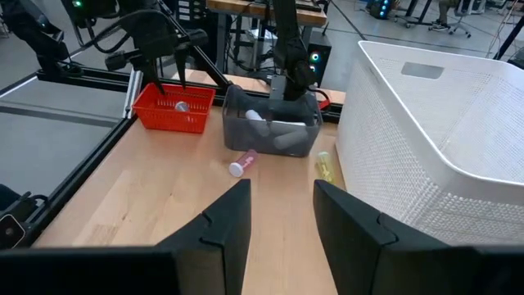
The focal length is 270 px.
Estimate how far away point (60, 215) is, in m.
0.372
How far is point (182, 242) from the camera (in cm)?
5.9
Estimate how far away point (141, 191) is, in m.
0.423
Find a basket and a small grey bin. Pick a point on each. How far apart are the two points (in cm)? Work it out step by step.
Basket: pixel (153, 117), depth ~ 52.1 cm
Small grey bin: pixel (268, 136), depth ~ 50.0 cm
Offset across the image ~ 22.7 cm
Depth offset = 52.1 - 50.0 = 2.1 cm
Distance = sqrt(offset across the image**2 + depth offset**2) = sqrt(22.7**2 + 2.1**2) = 22.8 cm
